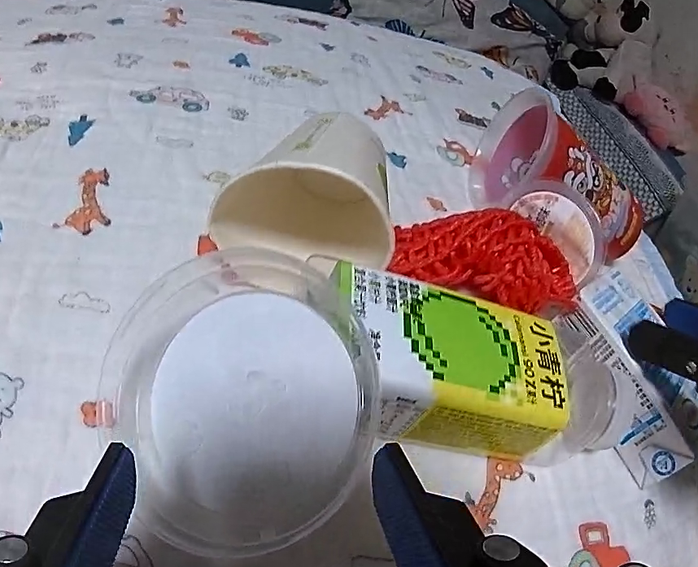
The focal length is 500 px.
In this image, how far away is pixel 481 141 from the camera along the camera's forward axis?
15.83 inches

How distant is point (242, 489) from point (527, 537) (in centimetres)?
12.6

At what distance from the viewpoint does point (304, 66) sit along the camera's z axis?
39.9 centimetres

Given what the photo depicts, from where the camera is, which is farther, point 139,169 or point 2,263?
point 139,169

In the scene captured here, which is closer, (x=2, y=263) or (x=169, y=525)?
(x=169, y=525)

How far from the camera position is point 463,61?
0.551 meters

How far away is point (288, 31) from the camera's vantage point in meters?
0.450

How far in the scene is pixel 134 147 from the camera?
0.864 ft

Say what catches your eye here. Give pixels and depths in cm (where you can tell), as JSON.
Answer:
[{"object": "cream paper cup", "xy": [309, 196], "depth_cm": 19.4}, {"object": "round clear plastic lid", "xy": [244, 400]}]

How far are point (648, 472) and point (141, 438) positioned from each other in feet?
0.782

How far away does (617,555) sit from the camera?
191 mm

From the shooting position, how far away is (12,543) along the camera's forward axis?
0.061 meters

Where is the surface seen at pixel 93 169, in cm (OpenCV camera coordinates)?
(-13.5, -6.5, 24.2)

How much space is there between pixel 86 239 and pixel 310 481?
0.504 feet

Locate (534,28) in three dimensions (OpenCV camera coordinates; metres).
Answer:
(0.530, -0.688, 1.173)

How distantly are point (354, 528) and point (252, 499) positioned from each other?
47mm

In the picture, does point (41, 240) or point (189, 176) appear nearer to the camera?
point (41, 240)

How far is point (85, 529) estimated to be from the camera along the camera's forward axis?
7.1cm
